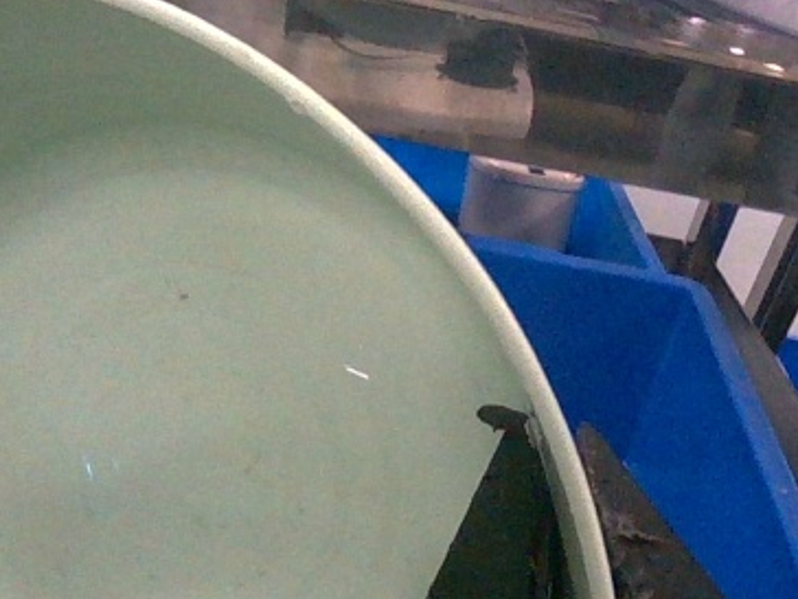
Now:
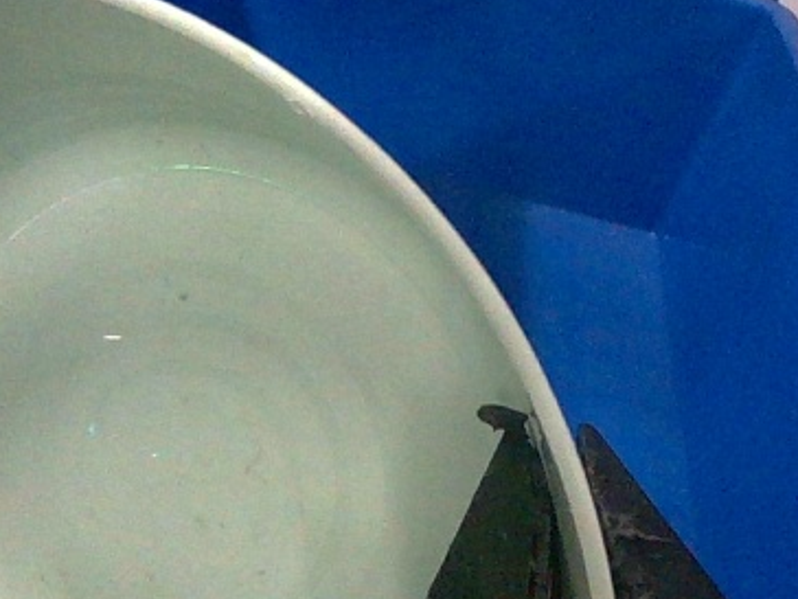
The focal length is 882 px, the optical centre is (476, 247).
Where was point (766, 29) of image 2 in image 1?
[688, 305]
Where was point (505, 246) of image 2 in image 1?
hidden
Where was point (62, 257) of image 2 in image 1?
moved
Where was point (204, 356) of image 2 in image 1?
moved
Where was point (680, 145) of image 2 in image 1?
[637, 394]
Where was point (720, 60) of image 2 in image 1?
[658, 328]
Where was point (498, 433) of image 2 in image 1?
on the gripper
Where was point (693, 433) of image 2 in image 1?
out of view
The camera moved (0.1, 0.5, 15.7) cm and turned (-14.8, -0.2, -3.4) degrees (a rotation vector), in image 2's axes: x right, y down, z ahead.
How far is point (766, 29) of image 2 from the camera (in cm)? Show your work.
Same point in image 1: (688, 305)
Lens distortion: small
Corrected for the turn = (688, 305) rotated by (14.8, 0.2, 3.4) degrees = (697, 88)
Parallax in x = 697 - 766 = -69 px
Pixels from centre = 697 - 476 = 221 px
Depth = (focal length * move right - pixels from centre * move ahead) / parallax = (882 * 0.1 - 221 * 15.7) / (-69) = (88.2 - 3469.7) / (-69) = -3381.5 / (-69) = 49.0 cm
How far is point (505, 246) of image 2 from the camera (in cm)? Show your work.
Same point in image 1: hidden, so can't triangulate
Depth ≈ 54.2 cm
